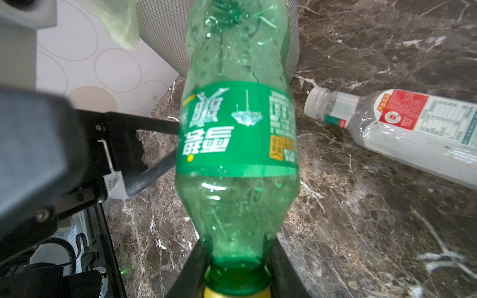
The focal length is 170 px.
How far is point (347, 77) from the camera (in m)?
0.270
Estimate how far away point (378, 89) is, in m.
0.245
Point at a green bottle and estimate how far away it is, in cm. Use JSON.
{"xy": [239, 168], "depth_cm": 6.0}
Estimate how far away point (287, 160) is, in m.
0.068
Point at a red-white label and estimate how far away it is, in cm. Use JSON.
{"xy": [405, 106], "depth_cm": 17.3}
